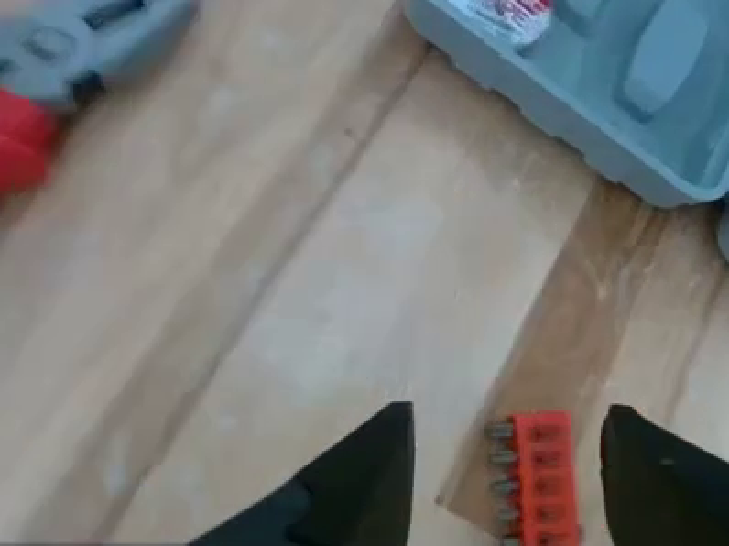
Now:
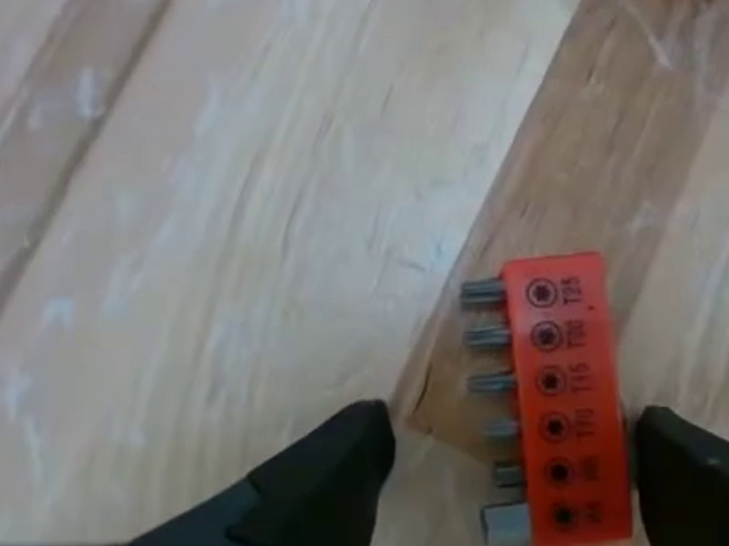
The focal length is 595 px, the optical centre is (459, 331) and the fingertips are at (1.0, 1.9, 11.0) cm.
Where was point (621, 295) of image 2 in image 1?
[574, 436]
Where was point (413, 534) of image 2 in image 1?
out of view
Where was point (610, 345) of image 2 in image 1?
[572, 468]
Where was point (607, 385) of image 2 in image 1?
[571, 491]
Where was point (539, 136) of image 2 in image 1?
[533, 335]
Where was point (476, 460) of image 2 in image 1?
[490, 534]
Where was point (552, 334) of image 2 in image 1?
[543, 458]
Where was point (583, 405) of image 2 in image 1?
[558, 502]
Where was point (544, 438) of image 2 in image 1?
[536, 520]
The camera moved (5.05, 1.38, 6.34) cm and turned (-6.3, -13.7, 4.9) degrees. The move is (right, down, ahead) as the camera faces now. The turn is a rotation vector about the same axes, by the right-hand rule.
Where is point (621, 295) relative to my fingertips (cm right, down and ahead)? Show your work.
Match in image 1: (574, 436)
Lens distortion: small
With the camera's turn undone = (574, 436) rotated by (6.3, 13.7, -4.9) degrees = (736, 358)
Shift in x = 736 − 621 = 115 px
Pixels from centre = 736 − 459 = 277 px
Depth = (focal length × move right − pixels from centre × move ahead) / shift = (595 × 5.05 − 277 × 6.34) / 115 = (3004.75 − 1756.18) / 115 = 1248.57 / 115 = 10.9 cm
Right of the camera = (x − centre x) × depth / focal length = (621 − 459) × 10.9 / 595 = 3.0 cm
Down from the camera = (y − centre y) × depth / focal length = (295 − 331) × 10.9 / 595 = -0.7 cm
From the fingertips = (right, down, depth) − fingertips = (3.0, -0.7, 10.9) − (1.0, 1.9, 11.0) = (2.0, -2.6, -0.1) cm
Would the fingertips close on that exact spot? no
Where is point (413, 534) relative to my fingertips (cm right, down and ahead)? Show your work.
Match in image 1: out of view, so can't triangulate
Depth by eye ≈ 10.5 cm
Right of the camera = (x − centre x) × depth / focal length = (413 − 459) × 10.5 / 595 = -0.8 cm
Down from the camera = (y − centre y) × depth / focal length = (534 − 331) × 10.5 / 595 = 3.6 cm
From the fingertips = (right, down, depth) − fingertips = (-0.8, 3.6, 10.5) − (1.0, 1.9, 11.0) = (-1.8, 1.7, -0.5) cm
Would the fingertips close on that exact spot? maybe
